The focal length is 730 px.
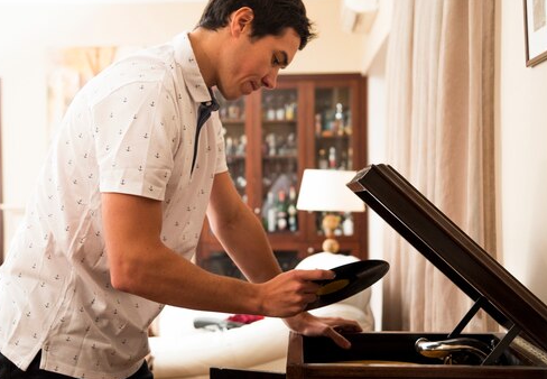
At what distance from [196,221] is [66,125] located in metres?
0.30

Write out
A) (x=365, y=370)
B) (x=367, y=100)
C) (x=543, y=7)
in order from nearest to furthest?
(x=365, y=370)
(x=543, y=7)
(x=367, y=100)

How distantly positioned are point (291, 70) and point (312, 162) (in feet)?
2.56

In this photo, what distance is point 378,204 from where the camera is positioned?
1254 millimetres

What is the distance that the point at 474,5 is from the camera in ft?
6.86

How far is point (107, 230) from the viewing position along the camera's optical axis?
1.15 m

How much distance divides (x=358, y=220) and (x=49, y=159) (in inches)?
181

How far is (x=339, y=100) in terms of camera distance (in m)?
5.98

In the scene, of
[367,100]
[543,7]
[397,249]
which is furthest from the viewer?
[367,100]

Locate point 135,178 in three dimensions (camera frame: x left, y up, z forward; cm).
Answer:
(22, 2, 114)

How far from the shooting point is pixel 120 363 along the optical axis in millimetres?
1351

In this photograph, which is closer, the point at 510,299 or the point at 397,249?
the point at 510,299

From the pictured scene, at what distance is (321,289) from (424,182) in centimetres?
150

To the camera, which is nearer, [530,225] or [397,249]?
[530,225]

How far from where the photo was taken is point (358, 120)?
19.4 ft

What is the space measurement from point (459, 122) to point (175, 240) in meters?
1.18

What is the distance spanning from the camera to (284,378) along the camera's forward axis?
1.36 metres

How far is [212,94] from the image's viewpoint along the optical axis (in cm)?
141

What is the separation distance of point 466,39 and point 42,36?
4732 millimetres

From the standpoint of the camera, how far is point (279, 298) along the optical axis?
3.82 ft

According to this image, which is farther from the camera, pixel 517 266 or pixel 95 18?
pixel 95 18

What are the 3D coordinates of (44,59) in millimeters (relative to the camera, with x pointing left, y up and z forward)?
(1922, 1085, 6097)

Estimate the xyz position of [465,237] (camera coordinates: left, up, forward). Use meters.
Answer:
(-0.30, -0.08, 1.15)
